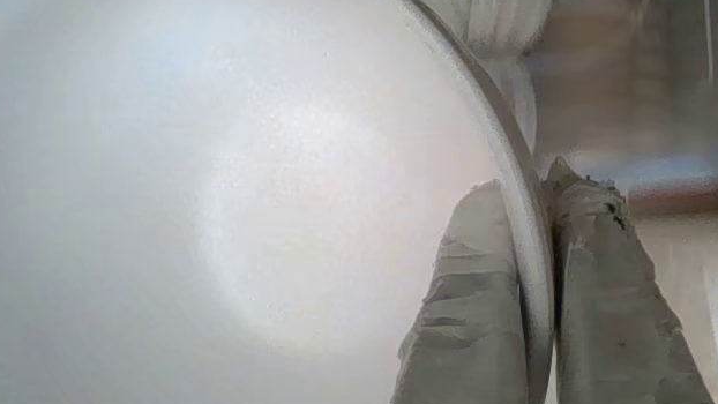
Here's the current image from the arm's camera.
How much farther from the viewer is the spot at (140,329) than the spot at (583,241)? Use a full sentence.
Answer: Compared with the spot at (583,241), the spot at (140,329) is farther from the lens by 0.057m.
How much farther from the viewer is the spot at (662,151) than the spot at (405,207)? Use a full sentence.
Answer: Compared with the spot at (405,207), the spot at (662,151) is farther from the lens by 0.221m.
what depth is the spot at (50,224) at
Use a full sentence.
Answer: The camera's distance to the spot at (50,224) comes out to 0.154m.
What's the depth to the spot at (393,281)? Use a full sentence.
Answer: The spot at (393,281) has a depth from the camera of 0.155m.
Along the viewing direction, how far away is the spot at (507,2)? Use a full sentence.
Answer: Relative to the camera, the spot at (507,2) sits at a depth of 0.417m.
